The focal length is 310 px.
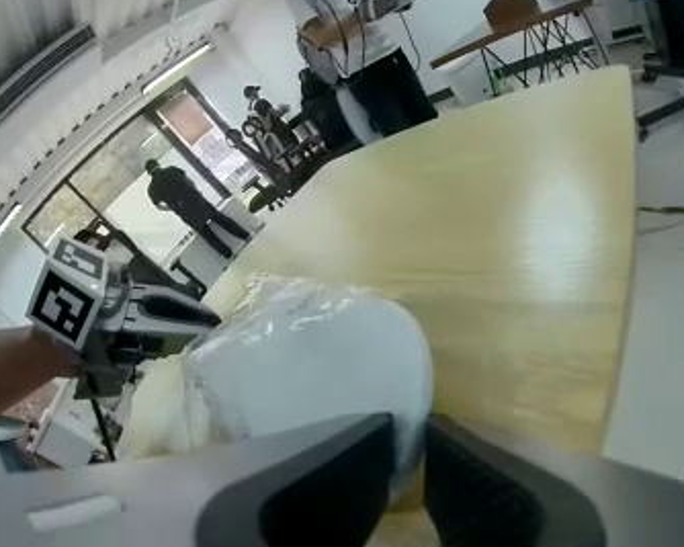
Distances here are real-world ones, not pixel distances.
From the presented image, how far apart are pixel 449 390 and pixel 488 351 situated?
27 millimetres

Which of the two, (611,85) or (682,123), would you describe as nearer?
(611,85)

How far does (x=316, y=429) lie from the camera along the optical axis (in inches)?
3.75

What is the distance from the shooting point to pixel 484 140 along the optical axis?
0.931ft

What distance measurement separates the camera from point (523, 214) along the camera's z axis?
177mm

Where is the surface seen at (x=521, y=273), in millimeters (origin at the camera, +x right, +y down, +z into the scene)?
(96, 0, 149)

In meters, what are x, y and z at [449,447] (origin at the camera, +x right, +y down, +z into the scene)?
(0.031, 0.054, 0.084)

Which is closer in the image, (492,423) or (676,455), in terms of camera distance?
(492,423)

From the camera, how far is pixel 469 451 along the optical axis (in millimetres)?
79

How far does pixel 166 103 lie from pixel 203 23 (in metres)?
1.435

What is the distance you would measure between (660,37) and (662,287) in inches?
70.39

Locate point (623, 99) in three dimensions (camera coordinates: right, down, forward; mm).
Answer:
(233, -153, 172)

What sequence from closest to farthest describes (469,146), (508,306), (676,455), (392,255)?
(508,306) → (392,255) → (469,146) → (676,455)

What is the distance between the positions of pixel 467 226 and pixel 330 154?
2551 millimetres

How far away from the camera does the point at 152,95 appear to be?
442.3cm

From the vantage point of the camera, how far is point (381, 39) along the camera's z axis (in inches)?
49.67

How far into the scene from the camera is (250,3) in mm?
3585

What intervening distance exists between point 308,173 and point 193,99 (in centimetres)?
353.8

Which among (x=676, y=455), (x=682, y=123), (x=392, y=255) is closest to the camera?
(x=392, y=255)

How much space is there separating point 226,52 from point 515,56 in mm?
4529

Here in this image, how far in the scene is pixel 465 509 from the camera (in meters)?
0.079

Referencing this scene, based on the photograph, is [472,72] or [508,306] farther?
[472,72]

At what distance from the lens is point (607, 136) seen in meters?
0.162
